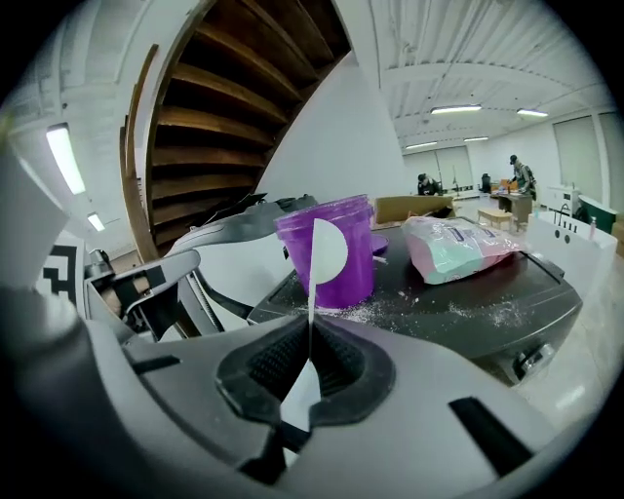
Prompt: Tell me: the point at (280,113) or the purple powder tub, which is nearer the camera?
Response: the purple powder tub

Prompt: Give me the difference in range between the point at (246,220) and the point at (403,308), the first being farther. Use cm.
Response: ~30.9cm

